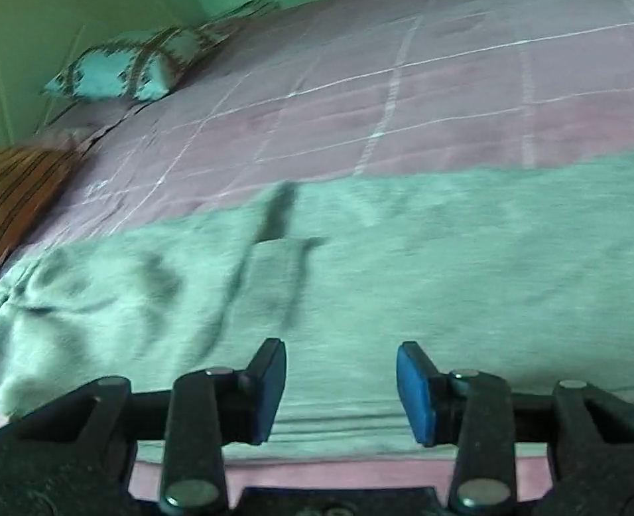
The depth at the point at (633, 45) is 40.6cm.
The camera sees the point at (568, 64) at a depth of 42.5cm.
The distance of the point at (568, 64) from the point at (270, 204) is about 33.0cm.
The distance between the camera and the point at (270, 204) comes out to 40.3cm.
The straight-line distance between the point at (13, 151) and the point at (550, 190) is 86.2cm.
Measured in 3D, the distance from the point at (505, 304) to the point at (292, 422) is 12.0cm.
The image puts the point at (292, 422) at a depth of 23.0cm.
